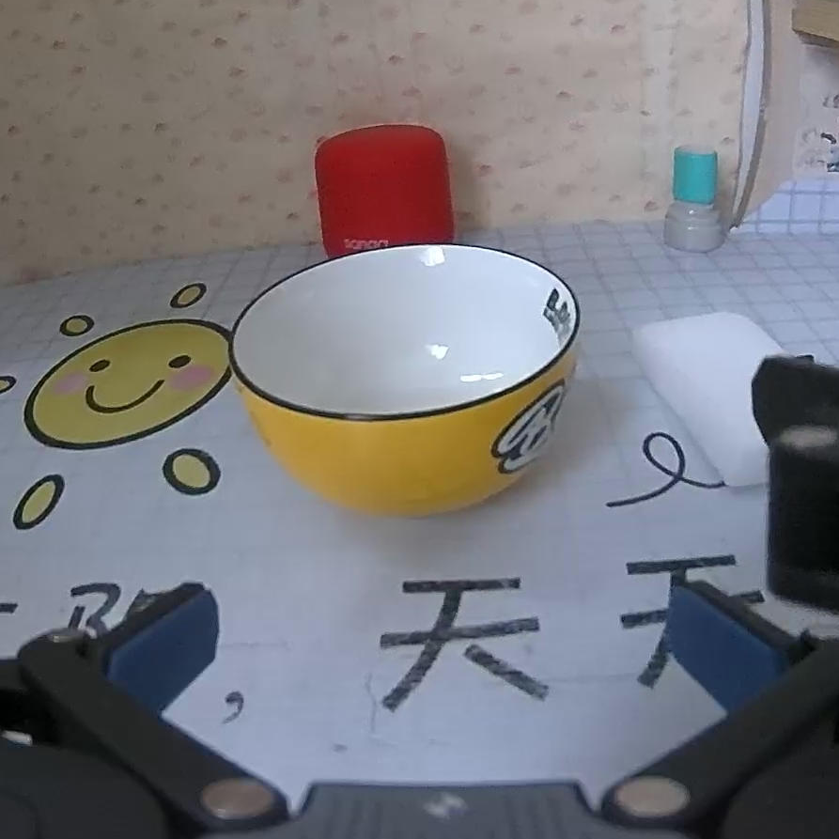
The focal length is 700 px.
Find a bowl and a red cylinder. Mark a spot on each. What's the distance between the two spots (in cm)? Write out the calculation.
Bowl: at (405, 378), depth ≈ 30.6 cm
Red cylinder: at (383, 178), depth ≈ 42.4 cm
Offset across the image ≈ 13.9 cm
Depth offset = 42.4 − 30.6 = 11.8 cm
Distance = √(offset across the image² + depth offset²) = √(13.9² + 11.8²) = 18.2 cm
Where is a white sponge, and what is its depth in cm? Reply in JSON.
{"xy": [697, 361], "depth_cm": 31.2}
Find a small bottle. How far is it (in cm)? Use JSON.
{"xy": [691, 225], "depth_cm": 45.9}
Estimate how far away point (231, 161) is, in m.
0.48
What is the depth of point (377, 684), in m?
0.22
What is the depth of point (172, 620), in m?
0.12
